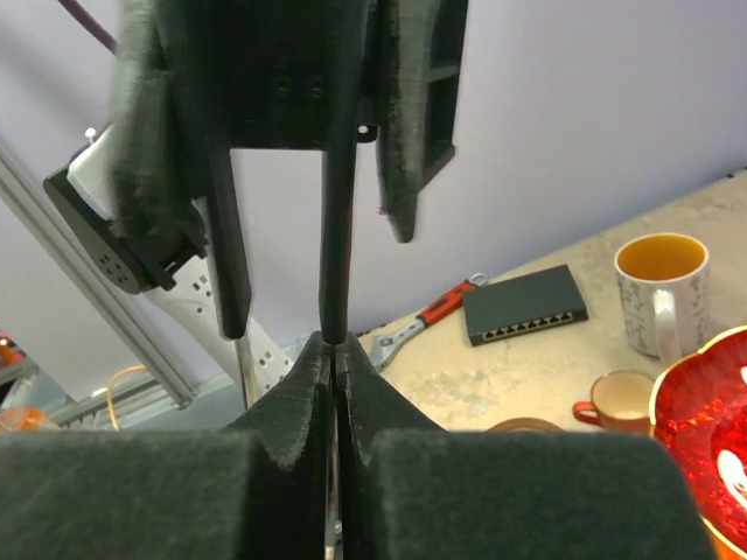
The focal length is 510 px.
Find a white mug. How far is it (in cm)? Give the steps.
Position in the image: (661, 261)
Endpoints: (661, 233), (661, 361)
Size in pixels = 361 - 233 = 128 px
Physical size ≈ 14.4 cm
Depth = focal length · physical size / size in pixels = 510 · 14.4 / 128 = 57.4 cm
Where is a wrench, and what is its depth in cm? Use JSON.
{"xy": [389, 343], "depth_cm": 79.0}
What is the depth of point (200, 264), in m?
0.486
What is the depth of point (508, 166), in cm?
75.8
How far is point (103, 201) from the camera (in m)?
0.408
